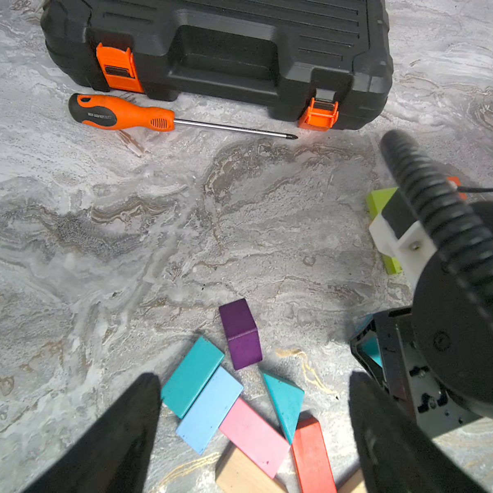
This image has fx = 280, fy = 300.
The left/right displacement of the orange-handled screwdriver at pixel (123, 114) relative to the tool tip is 14.6 cm to the left.
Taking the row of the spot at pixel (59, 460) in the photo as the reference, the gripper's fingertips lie above it.
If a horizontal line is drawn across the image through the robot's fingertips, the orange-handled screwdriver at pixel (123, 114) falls above it.
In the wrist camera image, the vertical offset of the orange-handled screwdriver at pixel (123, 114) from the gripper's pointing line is 6.0 cm up.
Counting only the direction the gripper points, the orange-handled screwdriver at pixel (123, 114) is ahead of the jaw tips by 26.5 cm.
